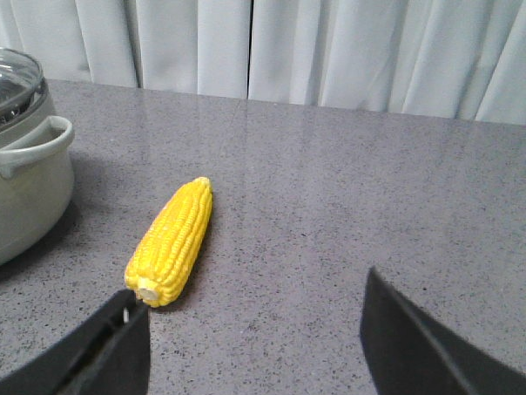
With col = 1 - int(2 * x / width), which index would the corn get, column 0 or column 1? column 1
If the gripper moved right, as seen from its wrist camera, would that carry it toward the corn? no
